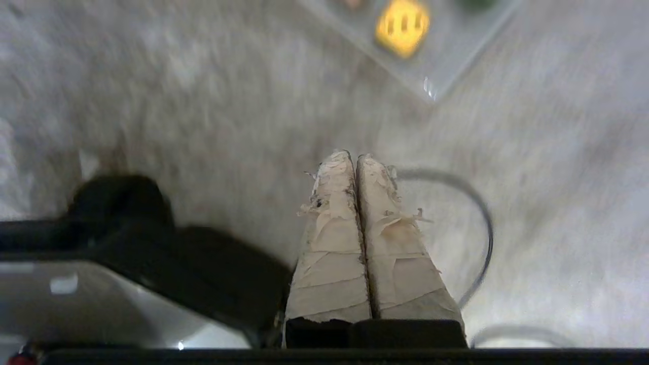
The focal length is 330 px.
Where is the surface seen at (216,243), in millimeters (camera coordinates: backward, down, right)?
(-540, 98, -182)

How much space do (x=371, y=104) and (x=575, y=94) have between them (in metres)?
0.267

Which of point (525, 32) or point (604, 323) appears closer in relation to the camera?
point (525, 32)

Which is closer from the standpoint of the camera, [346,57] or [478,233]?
[346,57]

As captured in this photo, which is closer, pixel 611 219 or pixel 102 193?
pixel 102 193

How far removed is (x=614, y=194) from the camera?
0.473 metres

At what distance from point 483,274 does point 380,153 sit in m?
0.275

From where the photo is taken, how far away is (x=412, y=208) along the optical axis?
0.499 metres

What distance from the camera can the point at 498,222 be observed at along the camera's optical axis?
49.8 centimetres

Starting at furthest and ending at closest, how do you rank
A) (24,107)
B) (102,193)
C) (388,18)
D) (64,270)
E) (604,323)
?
(604,323) → (24,107) → (102,193) → (388,18) → (64,270)

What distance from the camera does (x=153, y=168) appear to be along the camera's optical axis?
499 mm

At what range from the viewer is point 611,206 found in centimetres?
48.0

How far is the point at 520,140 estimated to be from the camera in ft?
1.472

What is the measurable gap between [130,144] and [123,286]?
0.927 ft

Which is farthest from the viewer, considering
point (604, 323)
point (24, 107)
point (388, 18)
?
point (604, 323)

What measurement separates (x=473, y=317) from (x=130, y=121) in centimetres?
65.3

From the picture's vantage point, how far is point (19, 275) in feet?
0.900

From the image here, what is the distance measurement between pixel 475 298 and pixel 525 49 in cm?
40.0

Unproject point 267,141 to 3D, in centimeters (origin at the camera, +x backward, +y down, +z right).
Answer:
(-47.2, -6.3, -8.4)

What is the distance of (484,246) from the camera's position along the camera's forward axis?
0.515 meters

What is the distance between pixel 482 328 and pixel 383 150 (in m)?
0.393

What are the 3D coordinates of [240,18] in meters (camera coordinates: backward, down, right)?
(-0.414, -0.213, -0.109)

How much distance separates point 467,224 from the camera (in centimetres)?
50.2
